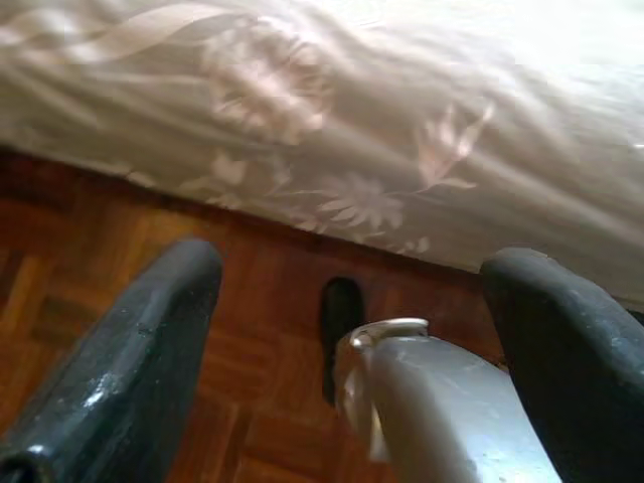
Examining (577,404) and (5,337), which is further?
(5,337)

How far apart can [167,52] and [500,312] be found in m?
0.27

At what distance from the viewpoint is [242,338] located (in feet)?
2.26

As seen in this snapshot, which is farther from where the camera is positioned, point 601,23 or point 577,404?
point 601,23

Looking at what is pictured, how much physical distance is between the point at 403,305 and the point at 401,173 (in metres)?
0.44

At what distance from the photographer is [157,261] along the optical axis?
0.281 feet

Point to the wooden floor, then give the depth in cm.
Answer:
(262, 401), 68.2 cm

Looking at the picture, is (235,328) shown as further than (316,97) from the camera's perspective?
Yes

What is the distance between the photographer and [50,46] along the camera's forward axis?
0.923ft

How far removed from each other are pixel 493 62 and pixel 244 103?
0.17m

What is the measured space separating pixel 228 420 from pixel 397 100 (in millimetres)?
617

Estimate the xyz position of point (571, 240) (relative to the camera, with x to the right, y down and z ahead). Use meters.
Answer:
(0.188, 0.001, 0.299)

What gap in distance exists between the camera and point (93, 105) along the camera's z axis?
0.31 m

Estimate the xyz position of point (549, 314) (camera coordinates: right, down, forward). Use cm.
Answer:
(4.3, 1.4, 7.5)

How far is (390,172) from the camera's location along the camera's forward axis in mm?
297

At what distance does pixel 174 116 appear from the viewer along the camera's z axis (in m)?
0.30

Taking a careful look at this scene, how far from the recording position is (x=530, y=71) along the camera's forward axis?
257 millimetres

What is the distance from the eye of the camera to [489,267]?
0.10m
